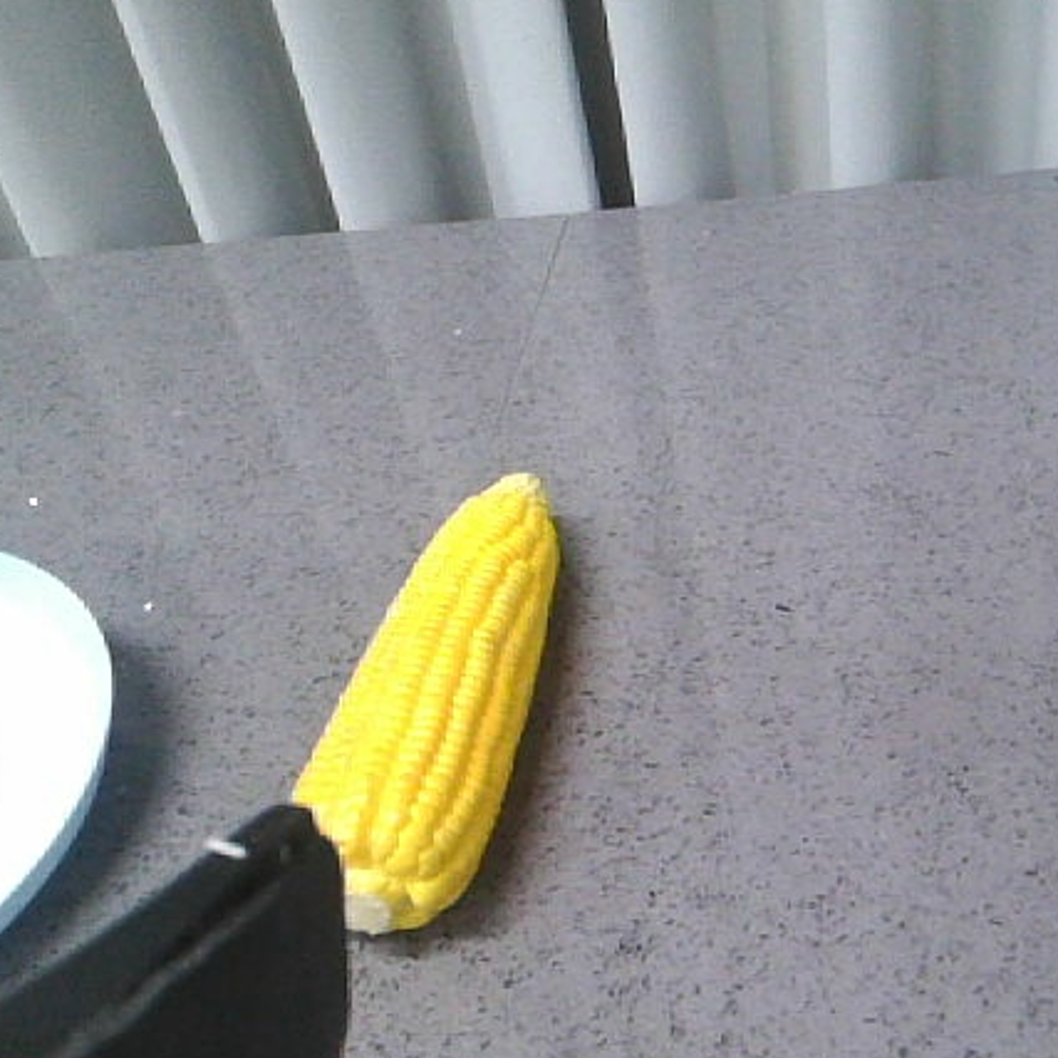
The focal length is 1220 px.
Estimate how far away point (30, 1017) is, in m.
0.078
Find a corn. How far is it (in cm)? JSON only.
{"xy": [410, 764], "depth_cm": 30.8}
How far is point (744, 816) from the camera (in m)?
0.338
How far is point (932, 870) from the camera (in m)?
0.317
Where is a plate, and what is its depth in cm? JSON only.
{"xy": [13, 645], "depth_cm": 41.4}
